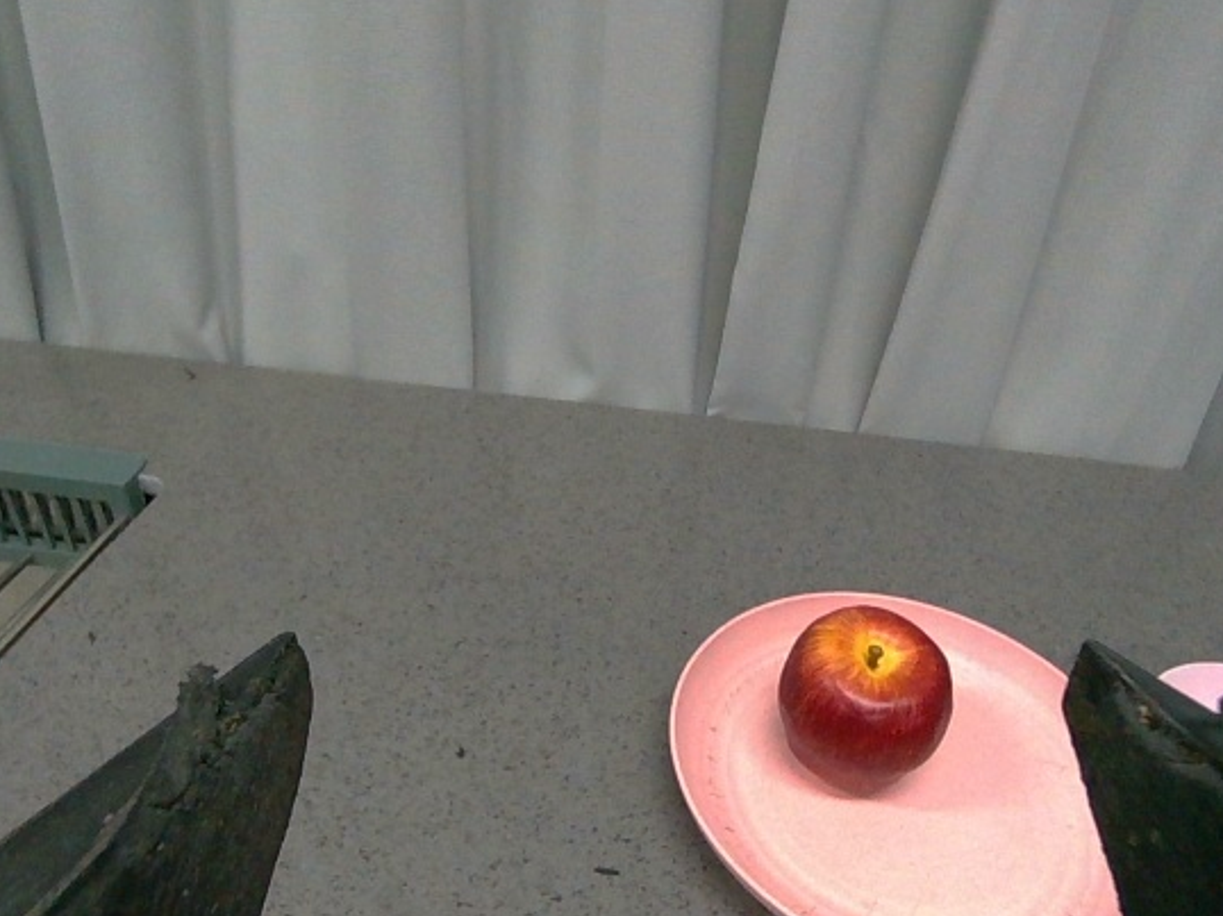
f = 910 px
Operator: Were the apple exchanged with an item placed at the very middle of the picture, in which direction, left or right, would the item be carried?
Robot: right
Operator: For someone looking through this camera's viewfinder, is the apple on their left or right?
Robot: right
